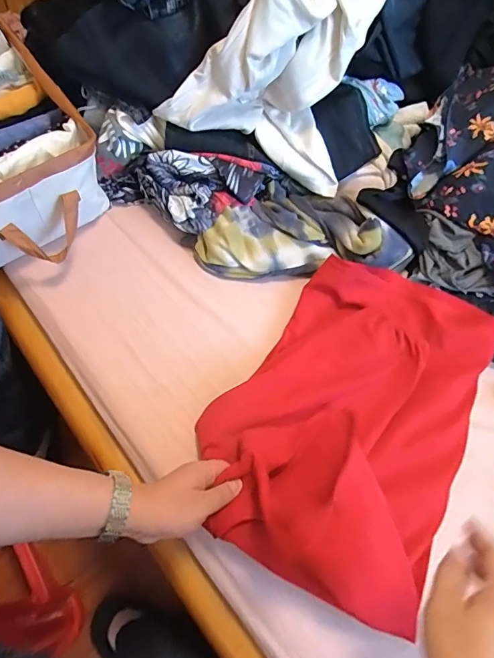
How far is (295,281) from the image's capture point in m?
0.74

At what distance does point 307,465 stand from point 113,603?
0.65 meters

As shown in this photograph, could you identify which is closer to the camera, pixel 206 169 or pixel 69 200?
pixel 69 200

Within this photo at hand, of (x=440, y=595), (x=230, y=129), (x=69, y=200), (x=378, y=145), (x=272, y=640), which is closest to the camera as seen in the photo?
(x=440, y=595)

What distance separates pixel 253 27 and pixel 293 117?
0.570ft

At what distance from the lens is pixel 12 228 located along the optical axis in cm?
57.7

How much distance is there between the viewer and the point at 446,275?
74.8 centimetres

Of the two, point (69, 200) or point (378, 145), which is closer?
point (69, 200)

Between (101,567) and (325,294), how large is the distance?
0.76m

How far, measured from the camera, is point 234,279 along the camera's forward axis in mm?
726

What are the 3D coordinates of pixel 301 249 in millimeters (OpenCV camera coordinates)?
(90, -141, 731)

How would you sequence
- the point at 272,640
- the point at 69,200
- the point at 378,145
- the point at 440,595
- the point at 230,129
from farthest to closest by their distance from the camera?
the point at 378,145 → the point at 230,129 → the point at 69,200 → the point at 272,640 → the point at 440,595

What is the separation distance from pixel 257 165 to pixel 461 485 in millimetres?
568

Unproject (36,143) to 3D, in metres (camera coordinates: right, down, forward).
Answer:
(-0.317, -0.280, 0.575)

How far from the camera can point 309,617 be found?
0.56m

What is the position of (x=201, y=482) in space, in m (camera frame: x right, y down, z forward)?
(-0.055, 0.167, 0.515)

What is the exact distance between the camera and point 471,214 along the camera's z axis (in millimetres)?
728

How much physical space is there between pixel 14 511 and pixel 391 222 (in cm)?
66.1

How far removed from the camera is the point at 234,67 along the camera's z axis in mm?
603

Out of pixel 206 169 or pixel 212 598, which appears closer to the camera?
pixel 212 598

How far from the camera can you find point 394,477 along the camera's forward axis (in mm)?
626

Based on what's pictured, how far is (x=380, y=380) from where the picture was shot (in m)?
0.67

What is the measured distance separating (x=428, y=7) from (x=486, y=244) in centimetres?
43.6
